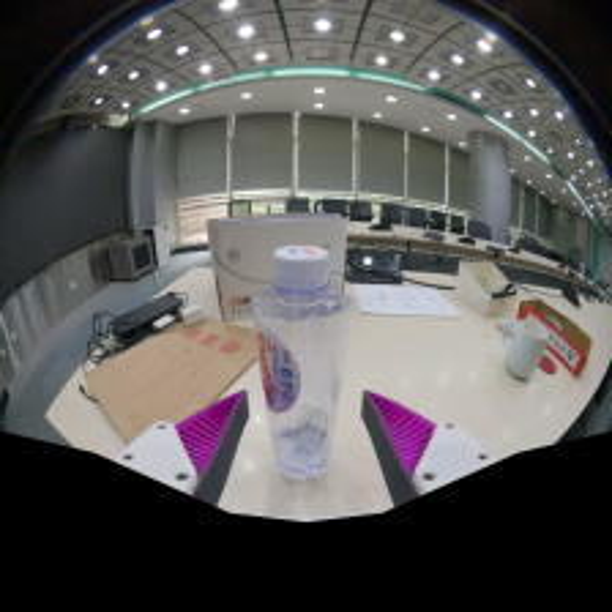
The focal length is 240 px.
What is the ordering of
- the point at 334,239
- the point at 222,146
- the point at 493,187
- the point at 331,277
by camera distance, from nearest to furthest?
the point at 334,239
the point at 331,277
the point at 493,187
the point at 222,146

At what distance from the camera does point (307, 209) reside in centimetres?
473.2

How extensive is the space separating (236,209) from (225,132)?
6.232 ft

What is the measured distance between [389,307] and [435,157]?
6568 millimetres

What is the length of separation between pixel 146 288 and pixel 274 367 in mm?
3431

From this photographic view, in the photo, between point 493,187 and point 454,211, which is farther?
point 454,211

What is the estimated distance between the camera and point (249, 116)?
388.8cm

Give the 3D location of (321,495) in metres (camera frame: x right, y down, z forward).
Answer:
(0.014, 0.202, 0.190)

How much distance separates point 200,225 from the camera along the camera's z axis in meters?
4.762

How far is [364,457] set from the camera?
0.236 metres

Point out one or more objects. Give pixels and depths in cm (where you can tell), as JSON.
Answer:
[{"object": "teal cup", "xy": [520, 348]}, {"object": "table", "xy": [411, 370], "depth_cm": 38.2}]

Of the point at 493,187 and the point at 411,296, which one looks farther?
the point at 493,187

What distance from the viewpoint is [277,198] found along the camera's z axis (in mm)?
4849

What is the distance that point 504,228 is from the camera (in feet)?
10.497

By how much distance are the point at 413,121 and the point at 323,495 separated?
5.860 meters

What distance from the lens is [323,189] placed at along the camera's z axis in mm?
4946

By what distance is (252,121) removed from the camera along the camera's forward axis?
156.08 inches

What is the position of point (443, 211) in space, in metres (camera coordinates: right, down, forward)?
(3.791, -2.584, 5.471)
